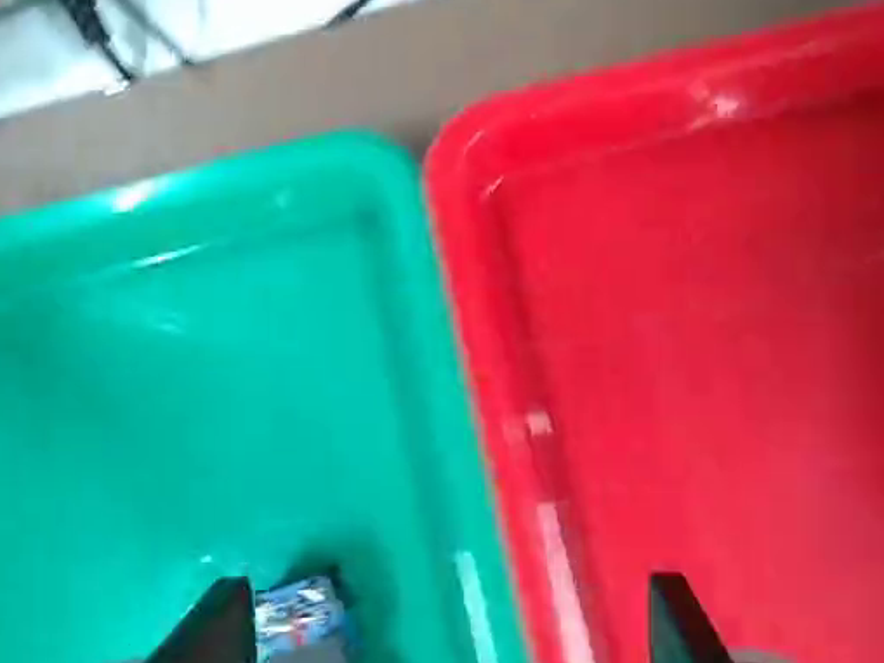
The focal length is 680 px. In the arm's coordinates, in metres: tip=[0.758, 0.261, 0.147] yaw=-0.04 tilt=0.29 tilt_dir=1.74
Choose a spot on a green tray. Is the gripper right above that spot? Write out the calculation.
Green tray: pixel (200, 384)
Spot straight below the gripper: (490, 529)
Gap right in the image ≈ -0.133 m
Gap up in the image ≈ 0.061 m
Image right, in the arm's axes = (cos(yaw), sin(yaw)) = (cos(-0.04), sin(-0.04)) = (0.999, -0.040)
Image up, in the arm's axes = (-sin(yaw), cos(yaw)) = (0.040, 0.999)
Move = gap right × image right + gap up × image up = -0.133 × (0.999, -0.040) + 0.061 × (0.040, 0.999) = (-0.130, 0.066) m
Goal = tip + move = (0.758, 0.261) + (-0.130, 0.066) = (0.628, 0.327) m
Distance to move = √((-0.130)² + 0.066²) = 0.146 m
Lined up (within 0.02 m)? 0.146 ≥ 0.02, so no
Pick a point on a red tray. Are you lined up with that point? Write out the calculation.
Red tray: pixel (747, 262)
Spot straight below the gripper: (490, 529)
Gap right in the image ≈ 0.112 m
Gap up in the image ≈ 0.110 m
Image right, in the arm's axes = (cos(yaw), sin(yaw)) = (cos(-0.04), sin(-0.04)) = (0.999, -0.040)
Image up, in the arm's axes = (-sin(yaw), cos(yaw)) = (0.040, 0.999)
Move = gap right × image right + gap up × image up = 0.112 × (0.999, -0.040) + 0.110 × (0.040, 0.999) = (0.116, 0.105) m
Goal = tip + move = (0.758, 0.261) + (0.116, 0.105) = (0.874, 0.366) m
Distance to move = √(0.116² + 0.105²) = 0.156 m
Lined up (within 0.02 m)? 0.156 ≥ 0.02, so no
